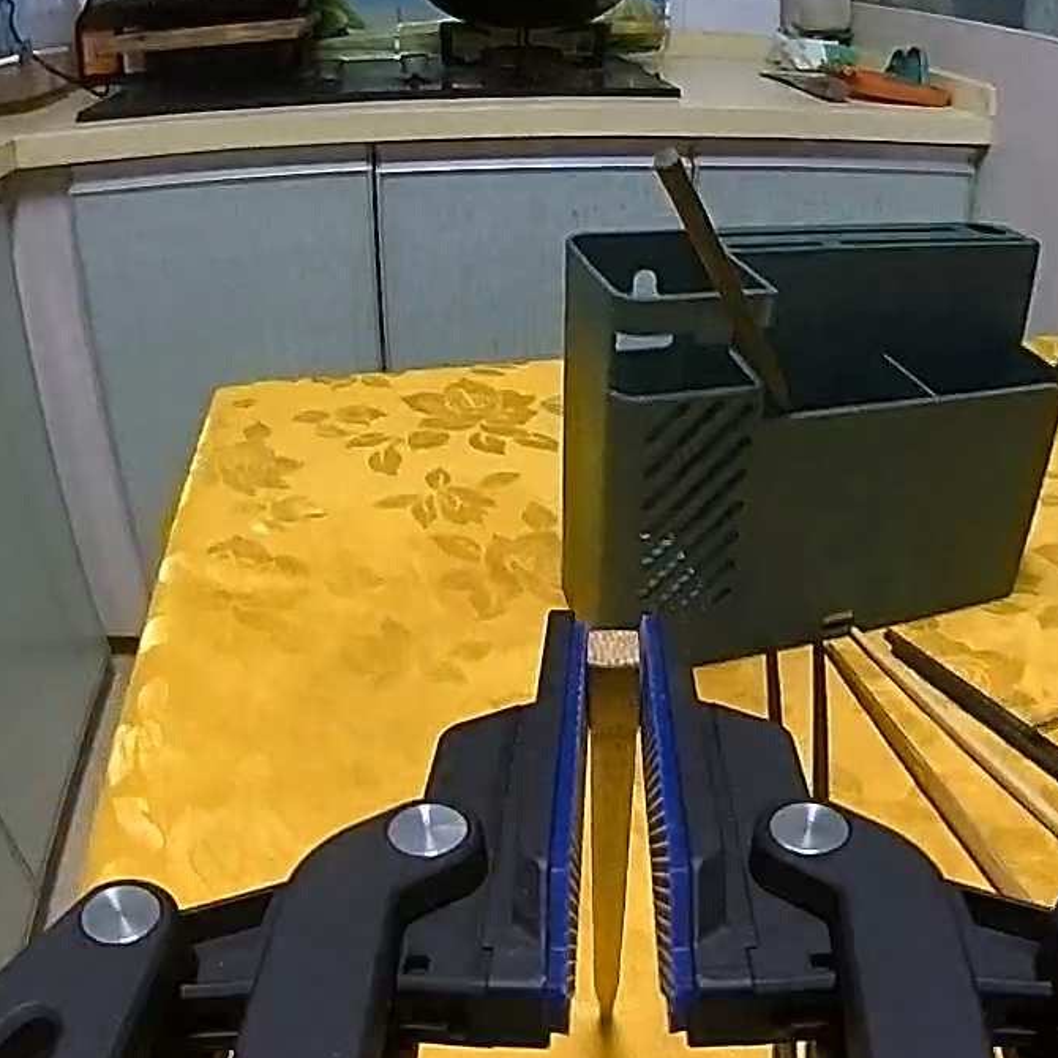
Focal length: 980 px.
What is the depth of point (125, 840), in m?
0.289
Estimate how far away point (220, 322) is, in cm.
108.6
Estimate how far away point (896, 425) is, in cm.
36.5
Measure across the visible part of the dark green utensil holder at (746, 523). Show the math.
True size ≈ 17.0 cm
Opposite edges: (809, 229), (816, 635)
Apparent size = sqrt((816 - 809)^2 + (635 - 229)^2) = 406 px
